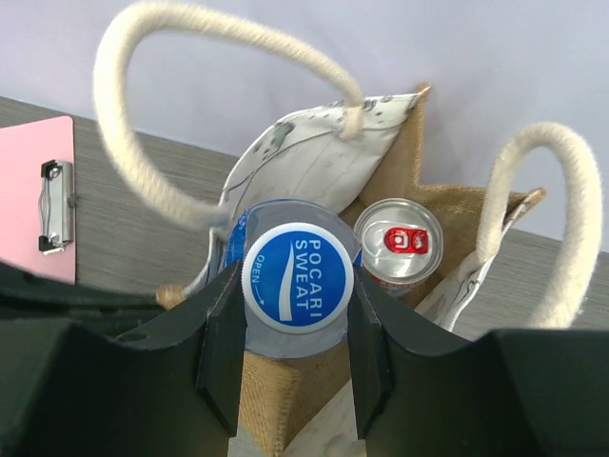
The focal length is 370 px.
- the spot at pixel (x=187, y=411) or the spot at pixel (x=541, y=113) in front: the spot at pixel (x=187, y=411)
- the spot at pixel (x=175, y=54) or the spot at pixel (x=139, y=118) in front: the spot at pixel (x=175, y=54)
- the spot at pixel (x=551, y=389) or the spot at pixel (x=508, y=237) in front: the spot at pixel (x=551, y=389)
- 3D dist the spot at pixel (x=187, y=411) to the spot at pixel (x=551, y=389): 6.4 cm
- camera depth of the spot at pixel (x=571, y=28): 18.1 cm
- measured distance the spot at pixel (x=571, y=28) to the spot at pixel (x=508, y=237): 21.1 cm
- distance between the spot at pixel (x=175, y=54) and the spot at pixel (x=139, y=118): 12.3 cm
